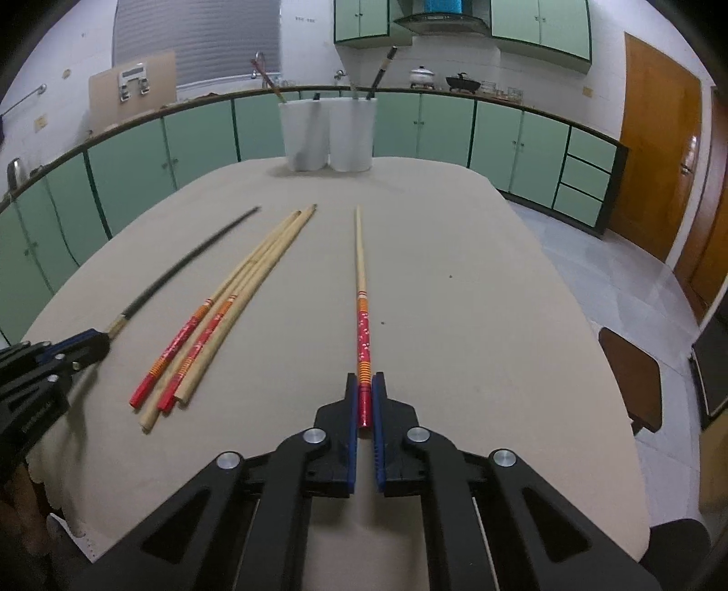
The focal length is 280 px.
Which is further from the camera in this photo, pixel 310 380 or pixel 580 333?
pixel 580 333

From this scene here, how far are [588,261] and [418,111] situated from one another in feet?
5.644

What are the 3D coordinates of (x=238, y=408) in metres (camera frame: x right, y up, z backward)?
(-0.060, -0.048, -0.118)

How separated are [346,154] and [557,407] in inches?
16.66

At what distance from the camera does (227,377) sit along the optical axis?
13.0cm

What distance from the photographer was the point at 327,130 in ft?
1.204

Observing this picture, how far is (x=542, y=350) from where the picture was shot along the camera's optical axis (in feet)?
0.472

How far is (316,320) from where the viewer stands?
0.163 meters

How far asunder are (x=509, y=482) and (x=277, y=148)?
76.57 inches

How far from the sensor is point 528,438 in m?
0.104

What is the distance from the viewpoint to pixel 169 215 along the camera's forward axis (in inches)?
12.32

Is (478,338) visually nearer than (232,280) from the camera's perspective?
Yes

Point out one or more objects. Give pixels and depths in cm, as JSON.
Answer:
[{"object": "lone red-handled chopstick", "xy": [361, 291], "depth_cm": 17.8}]

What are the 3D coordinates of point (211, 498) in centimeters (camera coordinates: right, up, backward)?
(-3.6, -4.4, -4.7)

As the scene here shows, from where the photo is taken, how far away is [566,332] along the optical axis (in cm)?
15.4

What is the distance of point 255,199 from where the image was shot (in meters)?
0.323

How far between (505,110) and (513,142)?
256 millimetres
